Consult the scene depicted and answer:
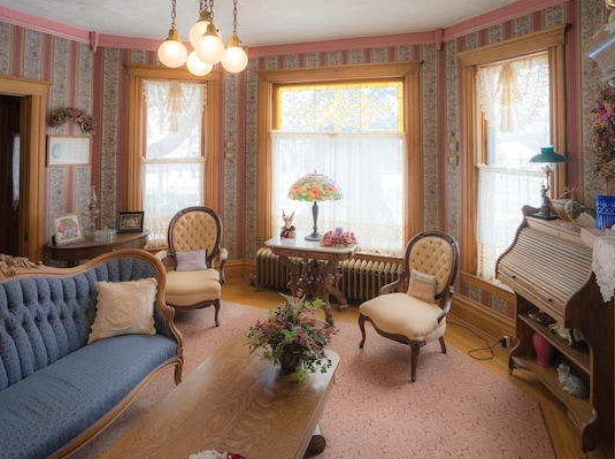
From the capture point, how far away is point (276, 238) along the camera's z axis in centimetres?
494

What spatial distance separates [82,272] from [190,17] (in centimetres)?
297

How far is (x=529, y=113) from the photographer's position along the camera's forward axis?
12.7ft

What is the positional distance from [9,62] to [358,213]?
13.5 ft

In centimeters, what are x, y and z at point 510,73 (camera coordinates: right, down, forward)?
(196, -150, 407)

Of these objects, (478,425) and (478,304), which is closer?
(478,425)

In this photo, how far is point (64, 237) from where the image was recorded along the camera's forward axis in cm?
473

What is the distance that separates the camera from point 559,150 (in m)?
3.58

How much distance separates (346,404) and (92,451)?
1662mm

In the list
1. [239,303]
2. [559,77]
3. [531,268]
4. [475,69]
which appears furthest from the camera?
[239,303]

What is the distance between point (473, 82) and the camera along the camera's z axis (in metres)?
4.44

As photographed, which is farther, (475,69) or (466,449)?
(475,69)

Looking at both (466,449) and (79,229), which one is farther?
(79,229)

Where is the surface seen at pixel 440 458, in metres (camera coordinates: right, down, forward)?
(0.79, 1.36, 2.45)

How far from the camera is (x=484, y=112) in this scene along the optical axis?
14.1 feet

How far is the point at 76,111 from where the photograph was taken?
16.4ft

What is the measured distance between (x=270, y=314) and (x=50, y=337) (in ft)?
4.91

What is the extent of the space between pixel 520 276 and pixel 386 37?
10.7 ft

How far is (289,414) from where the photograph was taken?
2.10 meters

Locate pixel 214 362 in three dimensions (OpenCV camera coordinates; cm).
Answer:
(-60, 86, 269)

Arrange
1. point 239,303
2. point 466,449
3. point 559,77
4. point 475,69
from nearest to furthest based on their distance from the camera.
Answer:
point 466,449 → point 559,77 → point 475,69 → point 239,303

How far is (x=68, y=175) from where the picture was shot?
16.7ft

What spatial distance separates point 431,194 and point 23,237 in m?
4.65
